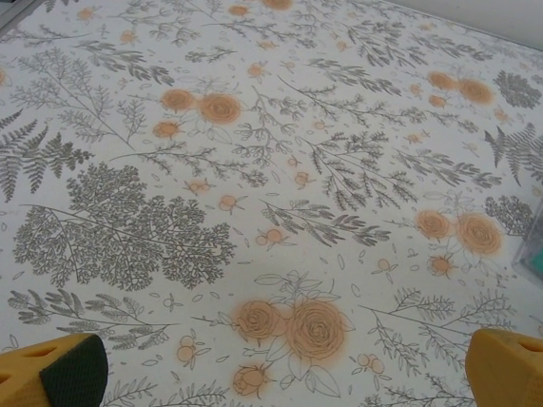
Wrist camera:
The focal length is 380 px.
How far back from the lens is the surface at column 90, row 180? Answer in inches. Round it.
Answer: 12
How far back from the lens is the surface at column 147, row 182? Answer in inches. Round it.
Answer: 12
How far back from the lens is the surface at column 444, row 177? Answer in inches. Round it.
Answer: 14
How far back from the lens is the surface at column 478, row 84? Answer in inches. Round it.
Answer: 17
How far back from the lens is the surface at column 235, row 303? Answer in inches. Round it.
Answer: 10
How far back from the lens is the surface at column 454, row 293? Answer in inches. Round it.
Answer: 11
